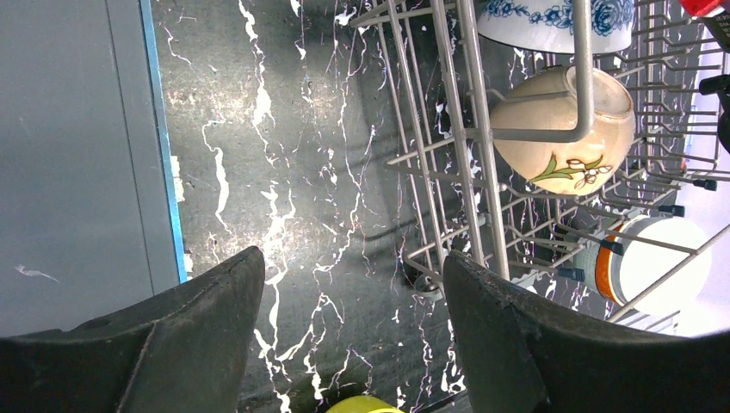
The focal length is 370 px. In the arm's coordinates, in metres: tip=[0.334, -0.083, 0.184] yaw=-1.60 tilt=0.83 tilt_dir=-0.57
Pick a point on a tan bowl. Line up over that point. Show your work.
Tan bowl: pixel (569, 168)
Where the gripper would land: (249, 197)
Offset right in the image ≈ 0.216 m
Offset up in the image ≈ 0.023 m
Image right, in the arm's axes = (cos(yaw), sin(yaw)) = (cos(-1.60), sin(-1.60)) = (-0.029, -1.000)
Image up, in the arm's axes = (-sin(yaw), cos(yaw)) = (1.000, -0.029)
Move = offset right · image right + offset up · image up = 0.216 · (-0.029, -1.000) + 0.023 · (1.000, -0.029) = (0.017, -0.217) m
Target = tip + move = (0.334, -0.083) + (0.017, -0.217) = (0.351, -0.300) m
Length of the move = √(0.017² + (-0.217)²) = 0.218 m
Lined up before moving (within 0.02 m)? 0.218 ≥ 0.02, so no
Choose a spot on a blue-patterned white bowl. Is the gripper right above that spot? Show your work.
Blue-patterned white bowl: pixel (523, 23)
Where the gripper would land: (249, 197)
Offset right in the image ≈ 0.175 m
Offset up in the image ≈ 0.127 m
Image right, in the arm's axes = (cos(yaw), sin(yaw)) = (cos(-1.60), sin(-1.60)) = (-0.029, -1.000)
Image up, in the arm's axes = (-sin(yaw), cos(yaw)) = (1.000, -0.029)
Move = offset right · image right + offset up · image up = 0.175 · (-0.029, -1.000) + 0.127 · (1.000, -0.029) = (0.122, -0.179) m
Target = tip + move = (0.334, -0.083) + (0.122, -0.179) = (0.456, -0.262) m
Length of the move = √(0.122² + (-0.179)²) = 0.217 m
Lined up (within 0.02 m)? 0.217 ≥ 0.02, so no
